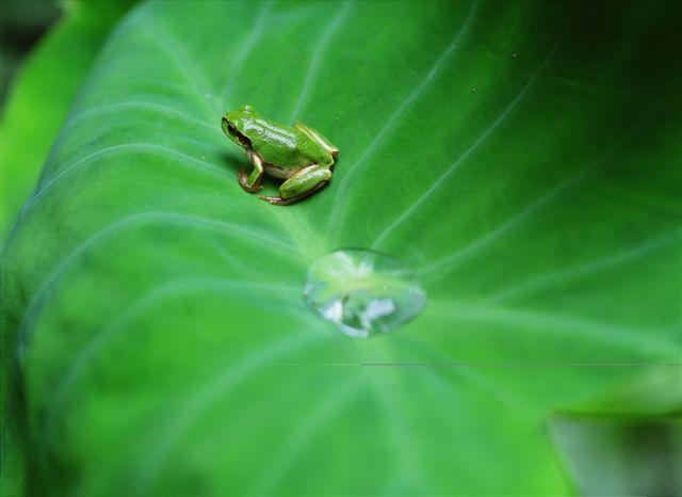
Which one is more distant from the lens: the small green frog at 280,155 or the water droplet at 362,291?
the small green frog
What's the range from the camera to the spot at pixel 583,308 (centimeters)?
~22 centimeters
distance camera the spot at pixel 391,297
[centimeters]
~23 centimeters
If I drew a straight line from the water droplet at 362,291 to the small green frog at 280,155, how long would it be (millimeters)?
~54 millimeters
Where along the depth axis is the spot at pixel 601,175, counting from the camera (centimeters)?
~24 centimeters
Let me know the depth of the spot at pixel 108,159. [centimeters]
~25 centimeters
